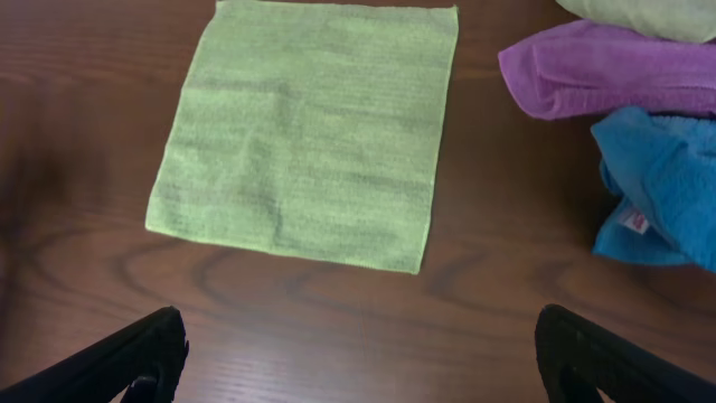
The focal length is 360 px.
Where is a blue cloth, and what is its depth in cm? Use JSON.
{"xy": [657, 149], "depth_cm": 26.5}
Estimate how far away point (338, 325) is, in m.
0.334
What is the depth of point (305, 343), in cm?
33.4
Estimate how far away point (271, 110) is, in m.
0.404
